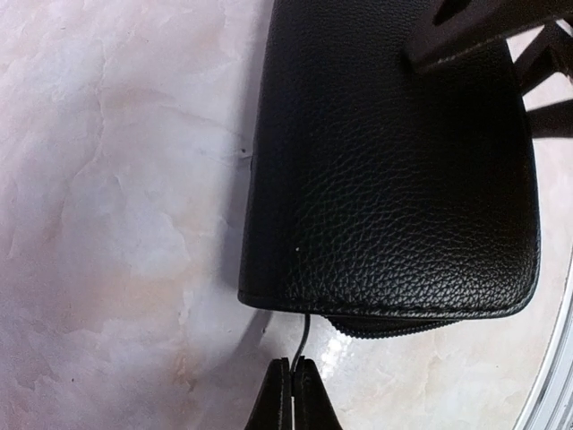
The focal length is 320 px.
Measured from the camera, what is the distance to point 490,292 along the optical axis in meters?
0.083

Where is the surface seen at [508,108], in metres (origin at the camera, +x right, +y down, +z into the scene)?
(0.084, -0.041, 0.095)

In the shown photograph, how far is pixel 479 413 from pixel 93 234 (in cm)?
19.4

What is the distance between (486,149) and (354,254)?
60mm

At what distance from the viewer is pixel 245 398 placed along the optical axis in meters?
0.103

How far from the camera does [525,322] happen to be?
0.130 meters

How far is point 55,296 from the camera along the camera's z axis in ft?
0.313

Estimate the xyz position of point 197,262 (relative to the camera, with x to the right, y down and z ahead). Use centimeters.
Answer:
(-3.2, 1.6, 10.8)

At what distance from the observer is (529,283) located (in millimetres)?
83

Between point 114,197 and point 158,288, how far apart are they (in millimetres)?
38

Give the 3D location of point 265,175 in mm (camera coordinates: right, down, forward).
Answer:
(-6, -12, 94)

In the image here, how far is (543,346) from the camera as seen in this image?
131 millimetres

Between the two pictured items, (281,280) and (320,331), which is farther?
(320,331)

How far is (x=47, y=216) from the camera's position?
0.099 metres

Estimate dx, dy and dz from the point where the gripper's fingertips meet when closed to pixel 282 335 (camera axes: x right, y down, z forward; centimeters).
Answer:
(-0.3, -0.7, 1.5)

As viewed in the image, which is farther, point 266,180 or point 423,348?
point 423,348

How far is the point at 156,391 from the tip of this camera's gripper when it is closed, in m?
0.051

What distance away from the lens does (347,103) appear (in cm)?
9.3

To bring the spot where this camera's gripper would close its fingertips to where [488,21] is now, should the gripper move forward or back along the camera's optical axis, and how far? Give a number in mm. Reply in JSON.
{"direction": "back", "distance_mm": 35}

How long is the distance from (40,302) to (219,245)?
7.7cm

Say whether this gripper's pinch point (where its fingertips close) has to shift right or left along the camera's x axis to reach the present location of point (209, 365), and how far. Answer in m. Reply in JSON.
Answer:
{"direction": "left", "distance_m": 0.029}

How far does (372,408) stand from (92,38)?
0.206 metres

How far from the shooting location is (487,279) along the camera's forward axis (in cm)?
8.3

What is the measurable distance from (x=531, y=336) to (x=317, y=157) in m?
0.157
